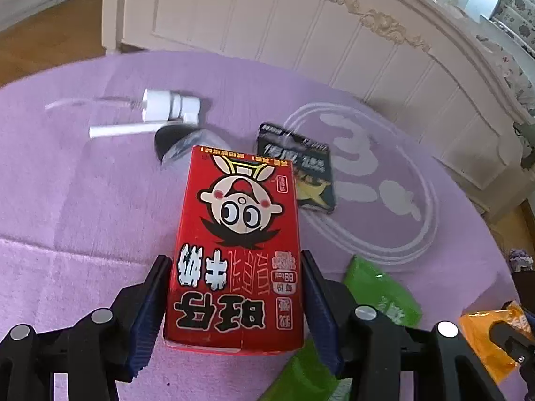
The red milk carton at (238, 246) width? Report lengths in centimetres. Roughly 4.9 centimetres.
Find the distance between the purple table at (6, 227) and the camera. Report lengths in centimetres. Roughly 12.2 centimetres.
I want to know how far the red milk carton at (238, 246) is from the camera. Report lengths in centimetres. Roughly 11.1 centimetres.
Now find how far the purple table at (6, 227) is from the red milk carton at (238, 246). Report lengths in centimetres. Roughly 12.8 centimetres.
